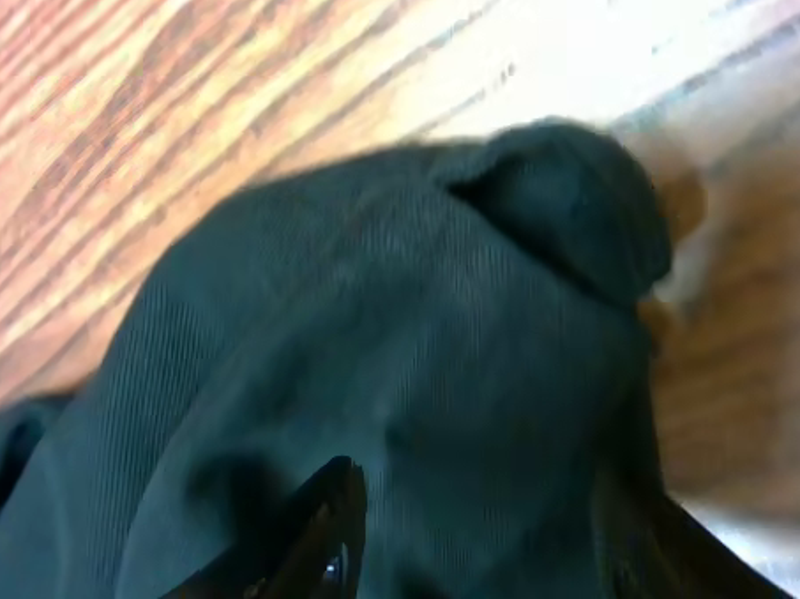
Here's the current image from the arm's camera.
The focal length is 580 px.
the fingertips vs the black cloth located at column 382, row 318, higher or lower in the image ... lower
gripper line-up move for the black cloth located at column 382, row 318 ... 0.016 m left, 0.024 m up
